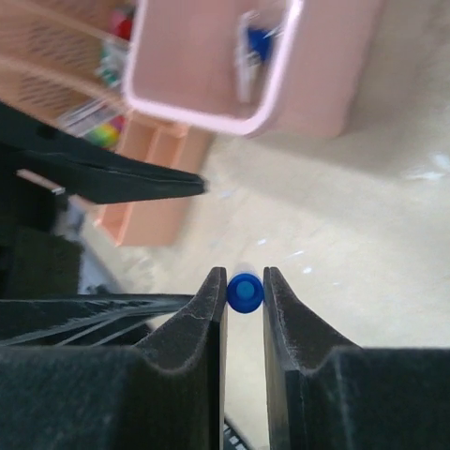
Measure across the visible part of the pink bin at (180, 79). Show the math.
Physical size: about 23.7 cm
Edges: (127, 68), (362, 68)
Apparent size = 362 - 127 = 235 px
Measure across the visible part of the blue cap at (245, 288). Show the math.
Physical size: about 1.3 cm
Edges: (245, 273), (245, 313)
Apparent size = 313 - 273 = 40 px
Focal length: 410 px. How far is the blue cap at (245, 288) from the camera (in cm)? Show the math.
Distance = focal length * physical size / apparent size = 410 * 1.3 / 40 = 13.3 cm
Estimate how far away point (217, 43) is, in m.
0.477
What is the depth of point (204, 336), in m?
0.083
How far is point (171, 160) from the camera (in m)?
0.553
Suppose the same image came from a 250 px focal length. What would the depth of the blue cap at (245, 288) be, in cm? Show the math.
Distance = focal length * physical size / apparent size = 250 * 1.3 / 40 = 8.1 cm
